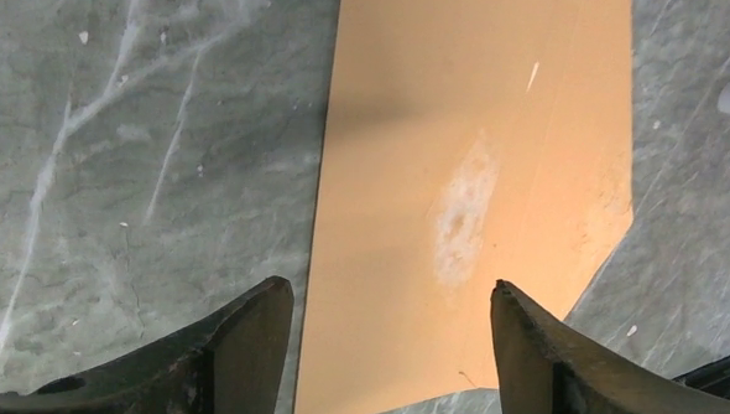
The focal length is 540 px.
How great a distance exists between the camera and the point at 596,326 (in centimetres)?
34.3

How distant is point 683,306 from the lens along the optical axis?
0.392 metres

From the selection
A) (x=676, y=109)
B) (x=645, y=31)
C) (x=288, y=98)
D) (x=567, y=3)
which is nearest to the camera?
(x=288, y=98)

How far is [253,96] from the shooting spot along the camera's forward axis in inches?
7.16

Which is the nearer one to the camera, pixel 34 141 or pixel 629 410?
pixel 629 410

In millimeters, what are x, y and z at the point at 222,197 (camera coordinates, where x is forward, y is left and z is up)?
(191, 49, 3)

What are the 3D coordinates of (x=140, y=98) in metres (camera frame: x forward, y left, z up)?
(0.167, 0.067, 0.032)

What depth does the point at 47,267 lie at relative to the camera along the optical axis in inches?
6.90

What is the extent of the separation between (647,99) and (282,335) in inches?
9.32

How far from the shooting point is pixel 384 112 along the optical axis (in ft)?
0.668

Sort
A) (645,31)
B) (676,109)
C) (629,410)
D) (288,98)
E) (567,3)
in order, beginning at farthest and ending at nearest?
1. (676,109)
2. (645,31)
3. (567,3)
4. (288,98)
5. (629,410)

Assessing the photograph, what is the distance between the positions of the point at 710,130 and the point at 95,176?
0.330 meters

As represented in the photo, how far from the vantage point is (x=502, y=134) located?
23.3 centimetres

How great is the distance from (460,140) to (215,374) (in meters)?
0.158

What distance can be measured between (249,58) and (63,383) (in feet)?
0.394

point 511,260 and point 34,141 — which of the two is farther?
point 511,260

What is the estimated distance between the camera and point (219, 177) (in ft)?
0.616

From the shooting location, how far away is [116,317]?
0.630 ft

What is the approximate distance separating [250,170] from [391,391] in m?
0.143

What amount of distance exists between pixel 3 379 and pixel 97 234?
5.9cm

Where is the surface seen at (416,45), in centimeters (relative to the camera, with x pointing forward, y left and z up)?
(19.8, -1.9, 5.9)

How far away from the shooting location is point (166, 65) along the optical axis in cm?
16.7

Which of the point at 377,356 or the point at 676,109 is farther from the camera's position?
the point at 676,109
